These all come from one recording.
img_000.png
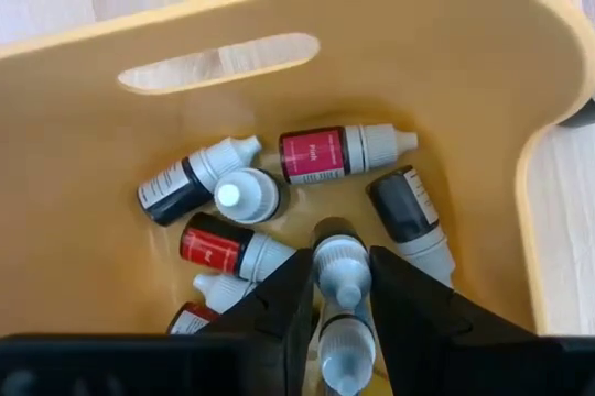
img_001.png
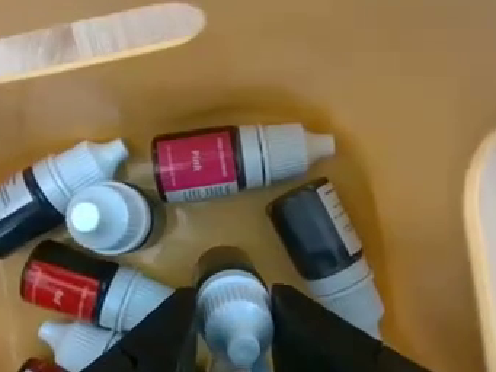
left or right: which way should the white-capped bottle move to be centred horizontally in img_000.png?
right
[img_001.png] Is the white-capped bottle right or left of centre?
left
